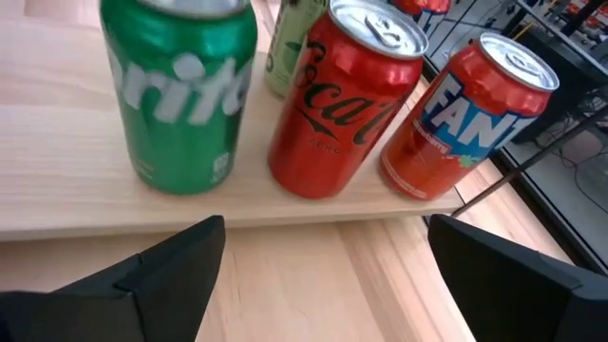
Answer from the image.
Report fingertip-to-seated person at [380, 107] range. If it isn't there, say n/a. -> n/a
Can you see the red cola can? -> Yes.
